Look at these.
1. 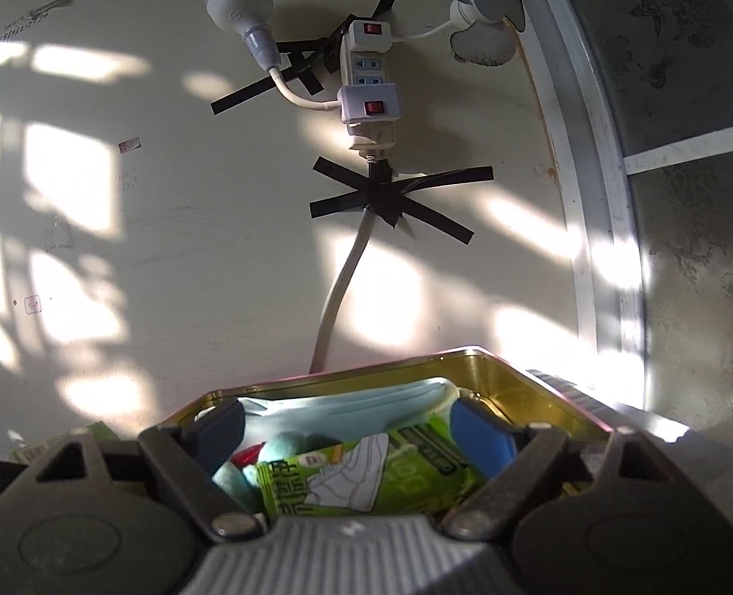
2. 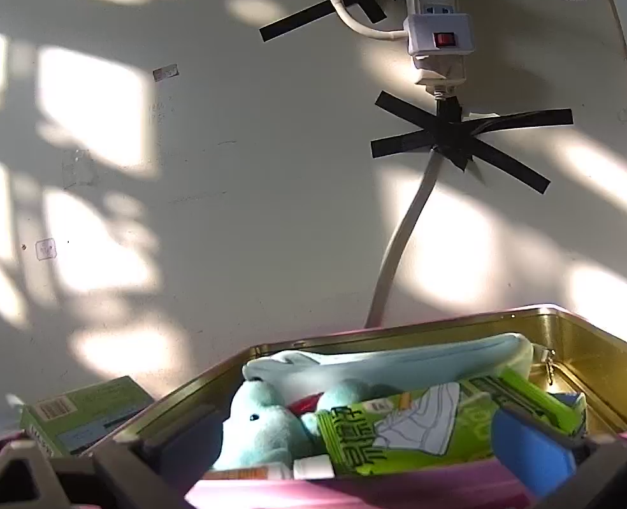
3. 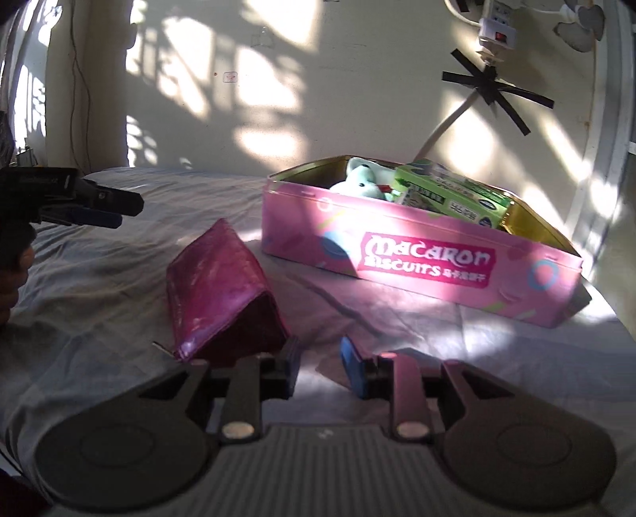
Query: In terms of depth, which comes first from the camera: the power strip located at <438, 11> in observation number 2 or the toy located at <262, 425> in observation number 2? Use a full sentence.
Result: Of the power strip located at <438, 11> in observation number 2 and the toy located at <262, 425> in observation number 2, nearest the camera position is the toy.
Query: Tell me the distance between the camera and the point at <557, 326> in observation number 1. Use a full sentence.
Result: Relative to the camera, the point at <557, 326> in observation number 1 sits at a depth of 0.505 m.
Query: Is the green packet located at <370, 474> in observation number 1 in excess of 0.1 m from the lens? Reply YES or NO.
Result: YES
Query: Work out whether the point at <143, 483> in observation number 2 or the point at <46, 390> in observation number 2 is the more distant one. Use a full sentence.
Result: As for the point at <143, 483> in observation number 2 and the point at <46, 390> in observation number 2, the farther away is the point at <46, 390> in observation number 2.
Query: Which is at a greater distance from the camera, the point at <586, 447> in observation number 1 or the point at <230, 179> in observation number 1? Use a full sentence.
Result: Comparing how far the point at <586, 447> in observation number 1 and the point at <230, 179> in observation number 1 are from the camera, the farther is the point at <230, 179> in observation number 1.
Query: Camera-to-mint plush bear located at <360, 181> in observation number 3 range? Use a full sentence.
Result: The mint plush bear located at <360, 181> in observation number 3 has a depth from the camera of 0.321 m.
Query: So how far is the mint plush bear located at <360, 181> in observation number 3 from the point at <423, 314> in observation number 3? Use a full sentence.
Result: Taking depth into account, the mint plush bear located at <360, 181> in observation number 3 and the point at <423, 314> in observation number 3 are 0.174 m apart.
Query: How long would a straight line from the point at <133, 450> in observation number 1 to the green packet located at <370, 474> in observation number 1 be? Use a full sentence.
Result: The direct distance between the point at <133, 450> in observation number 1 and the green packet located at <370, 474> in observation number 1 works out to 0.161 m.
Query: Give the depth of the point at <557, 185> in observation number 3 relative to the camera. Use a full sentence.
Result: The estimated depth of the point at <557, 185> in observation number 3 from the camera is 0.445 m.
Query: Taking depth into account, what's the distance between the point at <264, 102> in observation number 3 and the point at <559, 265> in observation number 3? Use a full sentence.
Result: Taking depth into account, the point at <264, 102> in observation number 3 and the point at <559, 265> in observation number 3 are 0.555 m apart.
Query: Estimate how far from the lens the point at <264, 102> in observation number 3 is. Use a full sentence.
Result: From the lens, the point at <264, 102> in observation number 3 is about 0.506 m away.
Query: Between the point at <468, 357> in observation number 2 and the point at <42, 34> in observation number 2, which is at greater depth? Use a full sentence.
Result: Of the point at <468, 357> in observation number 2 and the point at <42, 34> in observation number 2, the camera is farther from the point at <42, 34> in observation number 2.
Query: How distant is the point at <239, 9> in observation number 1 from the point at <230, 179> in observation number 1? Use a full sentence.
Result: Measured in 3D, the distance from the point at <230, 179> in observation number 1 to the point at <239, 9> in observation number 1 is 0.207 m.
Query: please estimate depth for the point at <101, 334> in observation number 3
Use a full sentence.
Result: The point at <101, 334> in observation number 3 has a depth from the camera of 0.164 m.
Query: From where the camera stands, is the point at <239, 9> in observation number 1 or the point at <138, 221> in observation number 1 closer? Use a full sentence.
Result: When the point at <239, 9> in observation number 1 and the point at <138, 221> in observation number 1 are compared by distance to the camera, the closer is the point at <239, 9> in observation number 1.
